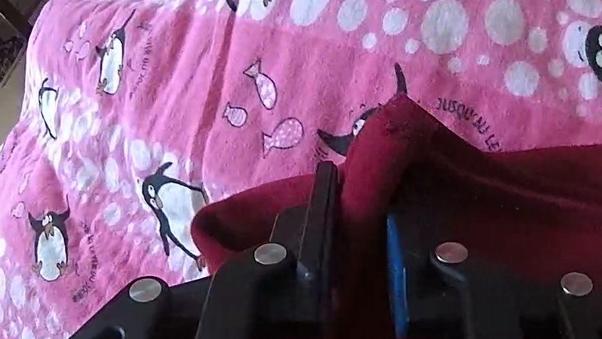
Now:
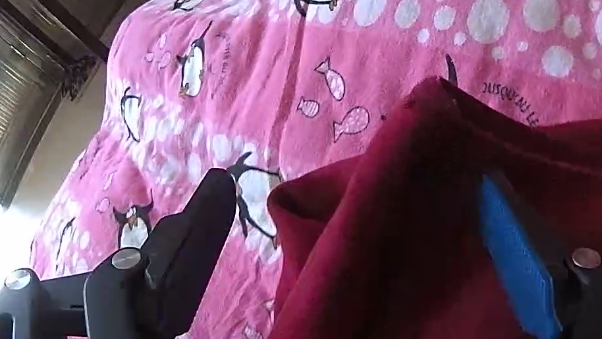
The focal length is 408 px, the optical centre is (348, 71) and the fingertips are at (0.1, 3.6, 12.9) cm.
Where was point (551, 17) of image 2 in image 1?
[515, 28]
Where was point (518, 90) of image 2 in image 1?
[476, 109]
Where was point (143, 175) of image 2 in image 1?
[59, 178]
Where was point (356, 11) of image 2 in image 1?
[294, 8]
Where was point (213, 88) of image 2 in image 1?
[132, 85]
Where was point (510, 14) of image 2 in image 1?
[470, 22]
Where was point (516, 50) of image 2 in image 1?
[475, 63]
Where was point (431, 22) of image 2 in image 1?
[380, 25]
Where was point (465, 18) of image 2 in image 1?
[418, 23]
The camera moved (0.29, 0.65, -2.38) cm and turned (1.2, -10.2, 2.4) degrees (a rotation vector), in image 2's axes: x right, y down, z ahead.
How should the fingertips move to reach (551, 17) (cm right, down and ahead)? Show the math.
Match in image 1: (515, 28)
Lens distortion: too large to triangulate
Estimated depth ≈ 16.4 cm
Right of the camera ≈ 9.0 cm
Down from the camera ≈ -2.4 cm
Offset = (right, down, depth) − fingertips = (9.0, -2.4, 16.4) − (0.1, 3.6, 12.9) = (8.9, -6.0, 3.5) cm
Would the fingertips close on that exact spot? no
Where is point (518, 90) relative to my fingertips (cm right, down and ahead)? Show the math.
Match in image 1: (476, 109)
Lens distortion: too large to triangulate
Estimated depth ≈ 15.8 cm
Right of the camera ≈ 7.0 cm
Down from the camera ≈ 0.8 cm
Offset = (right, down, depth) − fingertips = (7.0, 0.8, 15.8) − (0.1, 3.6, 12.9) = (6.9, -2.8, 2.9) cm
Would the fingertips close on that exact spot? no
